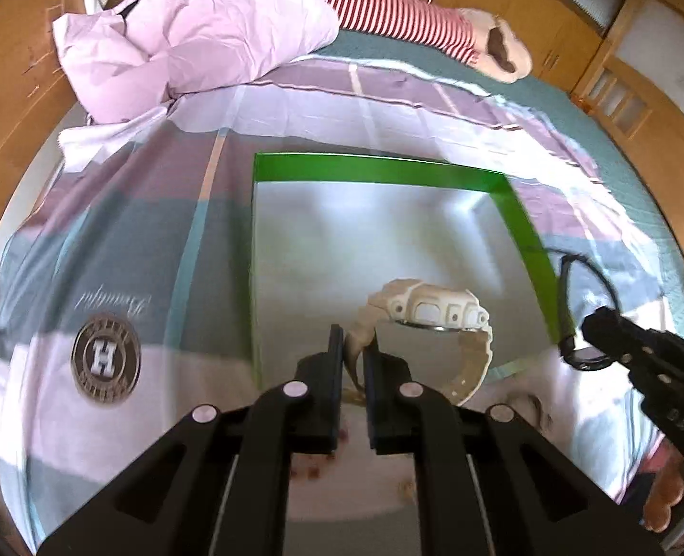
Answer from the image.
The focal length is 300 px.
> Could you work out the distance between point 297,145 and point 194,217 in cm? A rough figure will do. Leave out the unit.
16
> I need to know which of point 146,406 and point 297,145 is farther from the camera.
point 297,145
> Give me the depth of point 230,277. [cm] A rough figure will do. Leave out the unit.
25
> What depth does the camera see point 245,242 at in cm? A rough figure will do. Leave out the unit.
27
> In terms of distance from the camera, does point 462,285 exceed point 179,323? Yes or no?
yes
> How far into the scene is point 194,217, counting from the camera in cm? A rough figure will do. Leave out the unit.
27
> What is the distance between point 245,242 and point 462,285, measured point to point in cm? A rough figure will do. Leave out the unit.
23
